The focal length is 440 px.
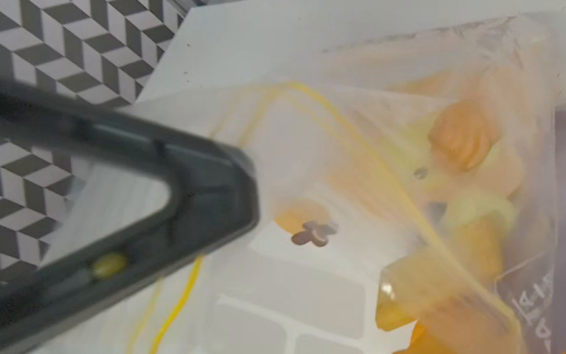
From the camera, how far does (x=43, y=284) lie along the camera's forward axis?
3.52 inches

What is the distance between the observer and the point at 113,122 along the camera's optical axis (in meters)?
0.096

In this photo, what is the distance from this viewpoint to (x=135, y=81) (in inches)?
24.81

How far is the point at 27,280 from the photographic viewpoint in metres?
0.089

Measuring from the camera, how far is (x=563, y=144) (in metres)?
0.192

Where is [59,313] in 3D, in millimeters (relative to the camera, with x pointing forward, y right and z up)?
(89, -40, -24)

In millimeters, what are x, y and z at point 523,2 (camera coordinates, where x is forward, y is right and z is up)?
(259, 149, 101)

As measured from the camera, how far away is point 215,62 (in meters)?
0.477

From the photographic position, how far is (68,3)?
22.81 inches

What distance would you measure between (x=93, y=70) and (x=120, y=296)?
1.815 feet

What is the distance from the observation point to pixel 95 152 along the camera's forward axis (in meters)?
0.096

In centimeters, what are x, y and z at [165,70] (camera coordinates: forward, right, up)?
(53.7, -12.1, 10.5)

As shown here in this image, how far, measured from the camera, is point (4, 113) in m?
0.094

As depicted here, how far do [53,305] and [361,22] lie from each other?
1.062ft
